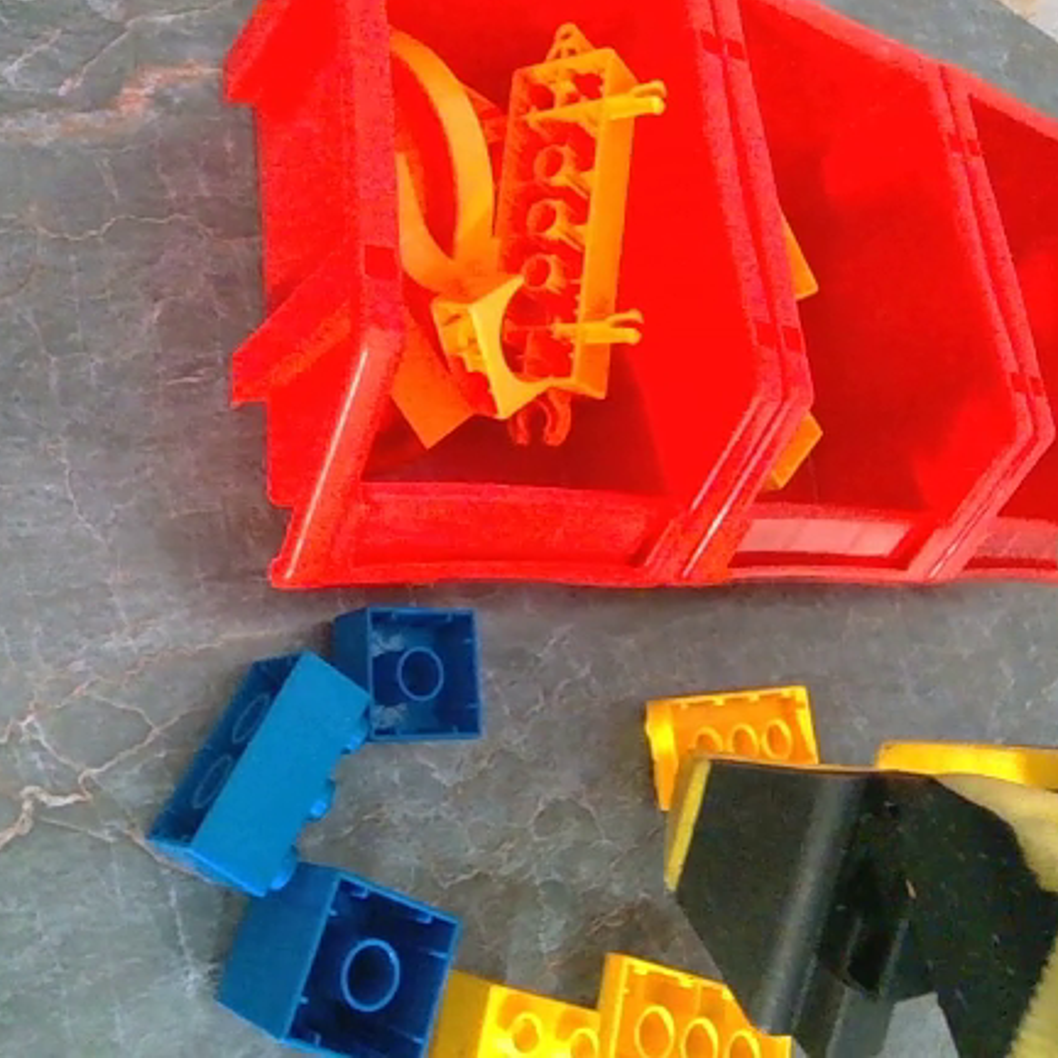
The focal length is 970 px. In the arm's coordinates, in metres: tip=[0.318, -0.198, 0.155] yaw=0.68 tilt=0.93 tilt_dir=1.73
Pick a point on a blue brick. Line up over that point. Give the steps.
Blue brick: pixel (339, 961)
Spot straight below the gripper: (73, 811)
Error right in the picture ≈ 0.044 m
Error up in the picture ≈ -0.028 m
Picture right, in the arm's axes = (cos(yaw), sin(yaw)) = (cos(0.68), sin(0.68)) = (0.778, 0.629)
Picture up, in the arm's axes = (-sin(yaw), cos(yaw)) = (-0.629, 0.778)
Move = error right * picture right + error up * picture up = 0.044 * (0.778, 0.629) + (-0.028) * (-0.629, 0.778) = (0.052, 0.006) m
New position = tip + move = (0.318, -0.198) + (0.052, 0.006) = (0.370, -0.192) m
Length of the move = sqrt(0.052^2 + 0.006^2) = 0.052 m
Lined up to begin with (within 0.02 m)? 0.052 >= 0.02, so no
